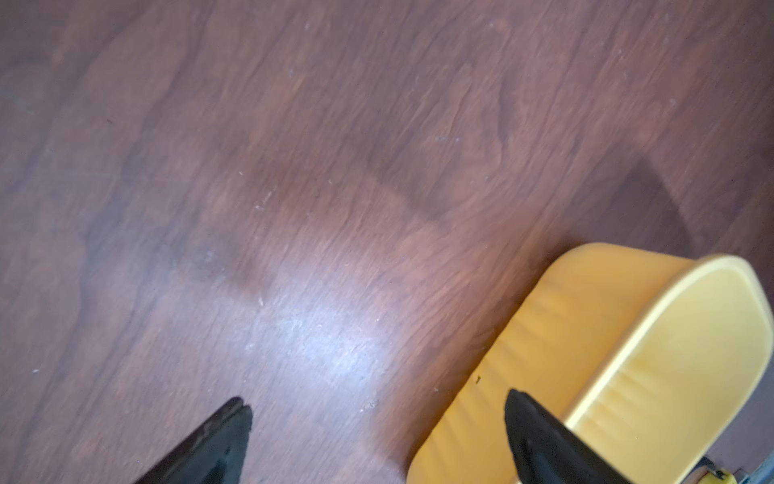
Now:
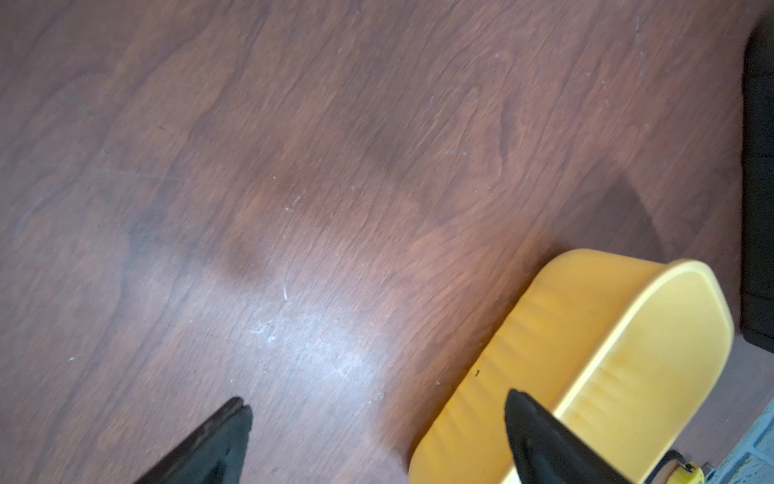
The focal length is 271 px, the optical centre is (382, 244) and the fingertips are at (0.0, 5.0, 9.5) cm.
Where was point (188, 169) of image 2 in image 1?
[144, 166]
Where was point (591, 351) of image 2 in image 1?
[609, 354]
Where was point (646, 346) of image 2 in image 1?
[672, 349]
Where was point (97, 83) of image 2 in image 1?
[33, 74]
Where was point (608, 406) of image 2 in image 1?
[628, 413]
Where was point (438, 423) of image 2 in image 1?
[436, 432]
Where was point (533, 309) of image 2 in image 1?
[539, 310]
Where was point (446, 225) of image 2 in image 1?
[439, 220]
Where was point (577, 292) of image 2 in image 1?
[588, 291]
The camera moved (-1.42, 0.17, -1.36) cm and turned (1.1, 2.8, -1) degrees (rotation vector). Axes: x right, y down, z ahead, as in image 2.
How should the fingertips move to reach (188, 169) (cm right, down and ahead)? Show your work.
In image 1: (144, 166)
Lens distortion: small
With the camera's turn undone = (144, 166) rotated by (-1.1, -2.8, 1) degrees = (122, 164)
Disparity in x = 122 - 188 = -66 px
Pixels from centre = 122 - 382 = -260 px
Depth = (focal length * move right - pixels from centre * move ahead) / disparity = (271 * (-1.42) - (-260) * (-1.36)) / (-66) = (-384.82 - 353.6) / (-66) = -738.42 / (-66) = 11.2 cm
Right of the camera ~ -8.0 cm
Down from the camera ~ -2.9 cm
From the fingertips = (right, down, depth) - fingertips = (-8.0, -2.9, 11.2) - (0.0, 5.0, 9.5) = (-8.0, -7.9, 1.7) cm
Between the fingers? no
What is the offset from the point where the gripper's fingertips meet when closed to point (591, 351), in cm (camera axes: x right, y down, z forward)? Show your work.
In image 1: (609, 354)
Lens distortion: small
With the camera's turn undone = (609, 354) rotated by (-1.1, -2.8, 1) degrees = (587, 359)
Disparity in y = 359 - 351 = 8 px, too small to triangulate
Depth ~ 15.1 cm
Right of the camera ~ 11.6 cm
Down from the camera ~ 5.6 cm
From the fingertips = (right, down, depth) - fingertips = (11.6, 5.6, 15.1) - (0.0, 5.0, 9.5) = (11.6, 0.6, 5.6) cm
Between the fingers? no
